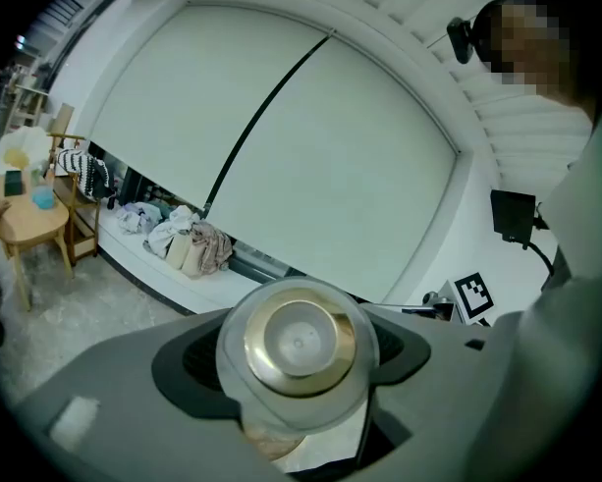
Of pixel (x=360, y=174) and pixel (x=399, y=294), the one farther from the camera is pixel (x=399, y=294).
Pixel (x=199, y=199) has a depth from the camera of 874 millimeters.
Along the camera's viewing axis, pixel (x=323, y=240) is 1099 millimeters out.
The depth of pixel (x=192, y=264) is 767 millimeters.
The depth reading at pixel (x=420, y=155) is 1021 millimeters.
